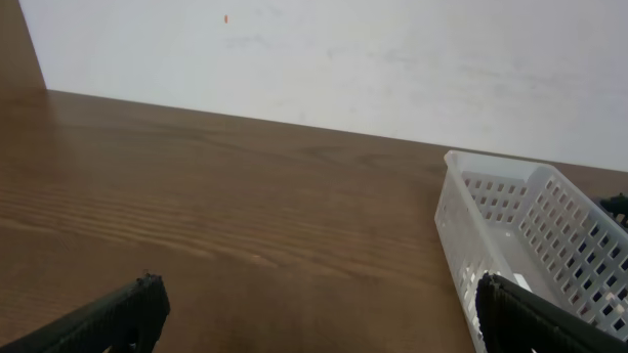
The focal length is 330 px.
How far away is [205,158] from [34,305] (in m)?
0.27

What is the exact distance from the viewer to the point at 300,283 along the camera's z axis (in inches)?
12.32

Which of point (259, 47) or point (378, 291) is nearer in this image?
point (378, 291)

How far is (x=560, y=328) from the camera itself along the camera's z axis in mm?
64

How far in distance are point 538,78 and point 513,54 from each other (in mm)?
63

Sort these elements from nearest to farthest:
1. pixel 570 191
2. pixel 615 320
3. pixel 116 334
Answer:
pixel 116 334 → pixel 615 320 → pixel 570 191

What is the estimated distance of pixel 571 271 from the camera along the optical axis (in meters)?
0.32

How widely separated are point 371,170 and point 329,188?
0.09 m

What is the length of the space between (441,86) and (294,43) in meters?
0.26

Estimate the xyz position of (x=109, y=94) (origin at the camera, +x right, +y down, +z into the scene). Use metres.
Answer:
(-0.396, -0.158, 0.643)

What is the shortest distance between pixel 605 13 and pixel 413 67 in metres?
0.28

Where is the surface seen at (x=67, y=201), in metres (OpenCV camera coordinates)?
(-0.280, 0.028, 0.377)

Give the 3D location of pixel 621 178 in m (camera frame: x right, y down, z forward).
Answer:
(0.558, 0.004, 0.590)

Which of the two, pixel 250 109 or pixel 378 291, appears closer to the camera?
pixel 378 291

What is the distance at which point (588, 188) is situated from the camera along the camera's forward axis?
545mm

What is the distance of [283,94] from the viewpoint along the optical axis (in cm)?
60.6

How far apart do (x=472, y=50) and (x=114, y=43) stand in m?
0.61

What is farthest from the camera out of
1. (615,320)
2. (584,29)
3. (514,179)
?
(584,29)

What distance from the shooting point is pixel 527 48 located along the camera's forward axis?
51.8 cm

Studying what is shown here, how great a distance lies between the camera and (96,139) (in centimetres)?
50.4

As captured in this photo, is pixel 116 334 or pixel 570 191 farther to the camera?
pixel 570 191

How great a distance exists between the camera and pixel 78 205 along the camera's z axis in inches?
14.74

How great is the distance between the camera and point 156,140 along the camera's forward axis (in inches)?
20.54
